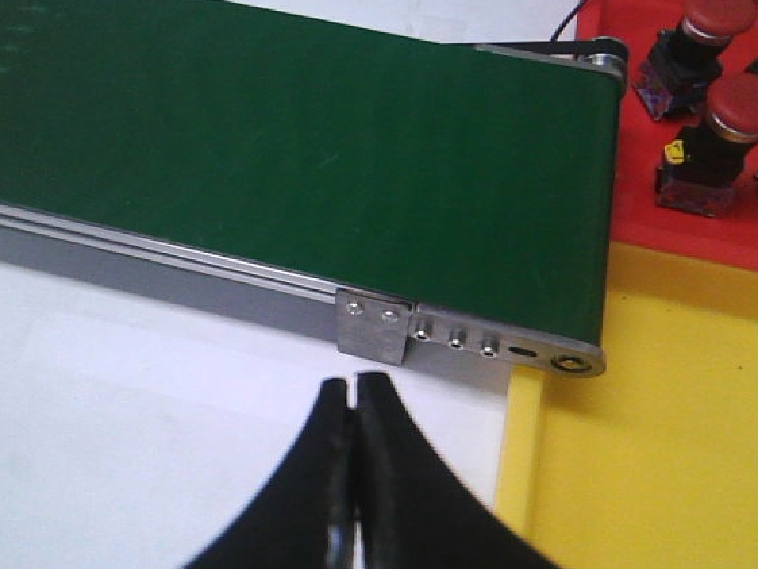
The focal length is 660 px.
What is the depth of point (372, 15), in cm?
45.9
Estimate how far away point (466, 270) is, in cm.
28.6
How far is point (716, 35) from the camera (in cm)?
35.6
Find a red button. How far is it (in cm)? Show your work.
Pixel: (719, 8)
Opposite edges: (685, 9), (755, 9)
Span in the image = 755 - 685 = 70 px
True span ≈ 3.6 cm
Depth = focal length · true span / span in the image = 660 · 3.6 / 70 = 33.9 cm
